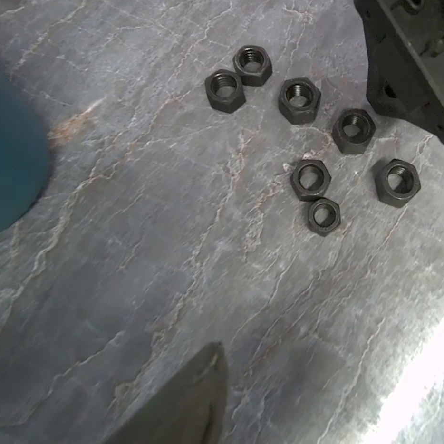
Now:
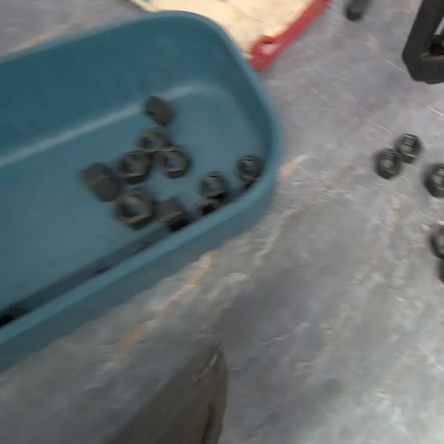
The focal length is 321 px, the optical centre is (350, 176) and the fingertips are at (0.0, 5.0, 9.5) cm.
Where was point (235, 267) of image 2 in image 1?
[0, 282]
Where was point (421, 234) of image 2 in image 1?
[280, 176]
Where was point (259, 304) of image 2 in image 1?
[46, 324]
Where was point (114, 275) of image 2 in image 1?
out of view
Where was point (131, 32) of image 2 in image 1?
out of view
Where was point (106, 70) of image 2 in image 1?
out of view
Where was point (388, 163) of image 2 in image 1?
[226, 90]
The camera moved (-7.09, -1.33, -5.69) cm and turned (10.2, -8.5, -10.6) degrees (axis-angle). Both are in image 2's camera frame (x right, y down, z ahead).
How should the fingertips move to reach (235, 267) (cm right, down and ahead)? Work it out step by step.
Match in image 1: (0, 282)
Lens distortion: small
Corrected for the turn = (0, 282) rotated by (-10.2, 8.5, 10.6) degrees = (59, 271)
Parallax in x = 59 − 235 = -176 px
Pixels from centre = 59 − 350 = -291 px
Depth = (focal length × move right − pixels from centre × move ahead) / parallax = (321 × (-7.09) − (-291) × (-5.69)) / (-176) = (-2275.89 − 1655.79) / (-176) = -3931.68 / (-176) = 22.3 cm
Right of the camera ≈ -8.0 cm
Down from the camera ≈ 5.9 cm
From the fingertips = (right, down, depth) − fingertips = (-8.0, 5.9, 22.3) − (0.0, 5.0, 9.5) = (-8.0, 0.9, 12.8) cm
Is that point where the fingertips would close? no
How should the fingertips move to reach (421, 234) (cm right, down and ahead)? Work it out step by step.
Match in image 1: (280, 176)
Lens distortion: small
Corrected for the turn = (280, 176) rotated by (-10.2, 8.5, 10.6) degrees = (324, 224)
Parallax in x = 324 − 421 = -97 px
Pixels from centre = 324 − 350 = -26 px
Depth = (focal length × move right − pixels from centre × move ahead) / parallax = (321 × (-7.09) − (-26) × (-5.69)) / (-97) = (-2275.89 − 147.94) / (-97) = -2423.83 / (-97) = 25.0 cm
Right of the camera ≈ 5.6 cm
Down from the camera ≈ 4.2 cm
From the fingertips = (right, down, depth) − fingertips = (5.6, 4.2, 25.0) − (0.0, 5.0, 9.5) = (5.6, -0.8, 15.5) cm
Is that point where the fingertips would close? no
